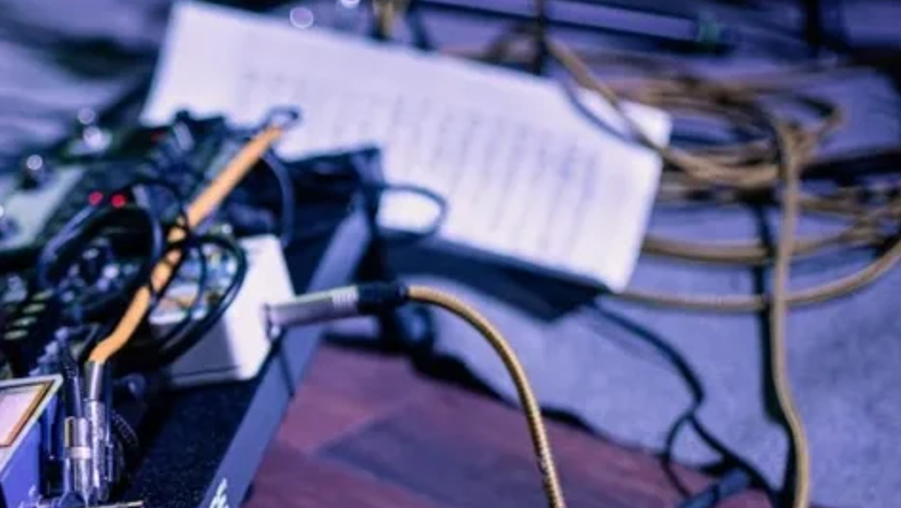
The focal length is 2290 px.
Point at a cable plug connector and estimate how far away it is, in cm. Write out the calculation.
Position in the image: (336, 304)
Edge pixels: (266, 317), (407, 293)
Size in pixels = √((407 - 266)² + (317 - 293)²) = 143 px
Physical size ≈ 8.0 cm
Depth = focal length × physical size / size in pixels = 2290 × 8.0 / 143 = 128.1 cm
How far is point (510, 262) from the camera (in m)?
1.665
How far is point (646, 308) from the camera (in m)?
1.644
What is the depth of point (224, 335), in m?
1.275
